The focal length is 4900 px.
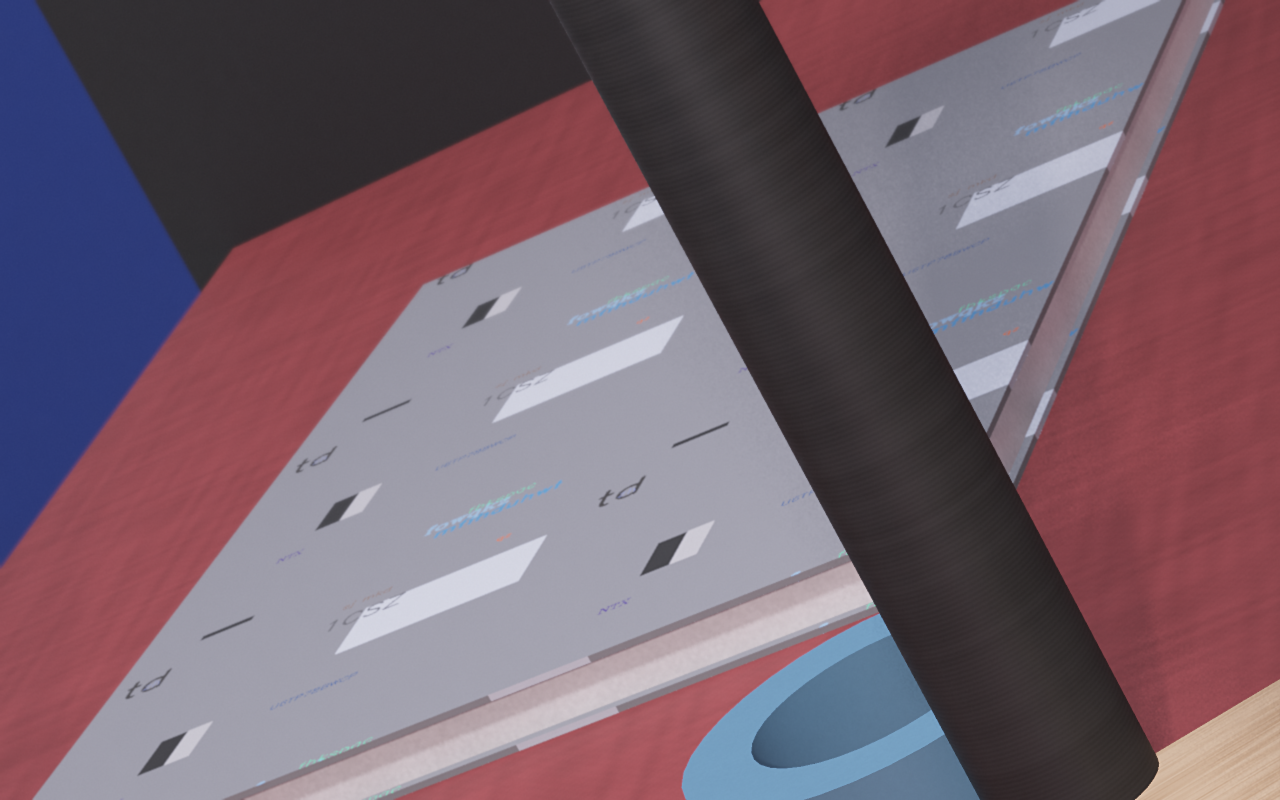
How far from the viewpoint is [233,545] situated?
0.812 m

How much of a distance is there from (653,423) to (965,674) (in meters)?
0.236

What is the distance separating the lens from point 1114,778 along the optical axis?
0.524 m

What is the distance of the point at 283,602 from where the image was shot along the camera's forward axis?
76.4 cm

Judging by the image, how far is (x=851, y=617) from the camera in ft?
2.135

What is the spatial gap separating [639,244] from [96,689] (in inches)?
5.05

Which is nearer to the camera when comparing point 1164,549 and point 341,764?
point 1164,549

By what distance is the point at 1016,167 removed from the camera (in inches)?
30.82

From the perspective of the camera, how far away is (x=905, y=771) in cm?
54.0

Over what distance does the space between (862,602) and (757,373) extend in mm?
141

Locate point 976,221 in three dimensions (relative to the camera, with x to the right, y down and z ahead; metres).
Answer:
(0.053, -0.028, 0.765)

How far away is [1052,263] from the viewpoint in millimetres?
723

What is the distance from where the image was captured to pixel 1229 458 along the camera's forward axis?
25.04 inches

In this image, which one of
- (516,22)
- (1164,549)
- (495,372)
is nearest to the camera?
(1164,549)

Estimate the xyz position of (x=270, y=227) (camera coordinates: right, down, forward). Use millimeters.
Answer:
(-82, -38, 1087)

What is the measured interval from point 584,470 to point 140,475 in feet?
0.677

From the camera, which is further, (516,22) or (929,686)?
(516,22)

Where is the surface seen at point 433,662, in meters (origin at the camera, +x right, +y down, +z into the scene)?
(-0.029, 0.037, 0.696)

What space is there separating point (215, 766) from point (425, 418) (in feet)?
0.443

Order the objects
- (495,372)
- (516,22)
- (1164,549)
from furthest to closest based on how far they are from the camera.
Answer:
(516,22) > (495,372) > (1164,549)

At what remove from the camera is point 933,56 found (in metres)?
0.924

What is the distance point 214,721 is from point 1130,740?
229 mm

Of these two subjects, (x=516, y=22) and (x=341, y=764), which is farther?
(x=516, y=22)
